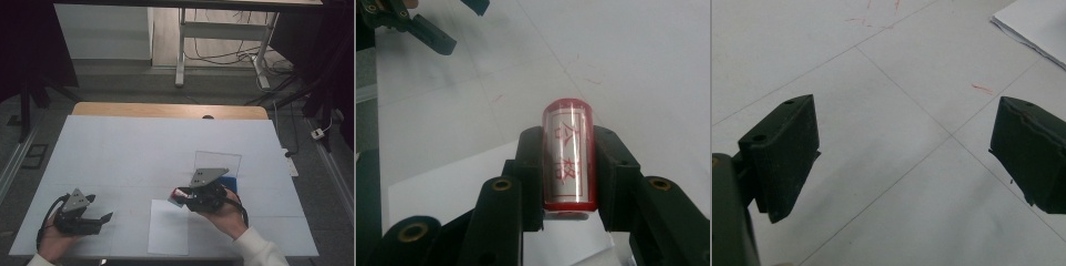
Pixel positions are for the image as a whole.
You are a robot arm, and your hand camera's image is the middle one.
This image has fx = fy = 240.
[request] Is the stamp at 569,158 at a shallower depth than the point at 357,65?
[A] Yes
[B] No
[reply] A
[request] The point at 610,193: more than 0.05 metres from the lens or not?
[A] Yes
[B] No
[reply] A
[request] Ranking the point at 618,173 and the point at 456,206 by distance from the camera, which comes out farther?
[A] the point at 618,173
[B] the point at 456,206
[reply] B
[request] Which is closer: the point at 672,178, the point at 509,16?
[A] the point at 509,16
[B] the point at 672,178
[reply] B
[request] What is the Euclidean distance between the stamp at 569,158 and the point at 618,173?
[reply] 0.020 metres
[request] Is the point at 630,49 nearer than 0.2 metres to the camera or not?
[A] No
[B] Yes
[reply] A
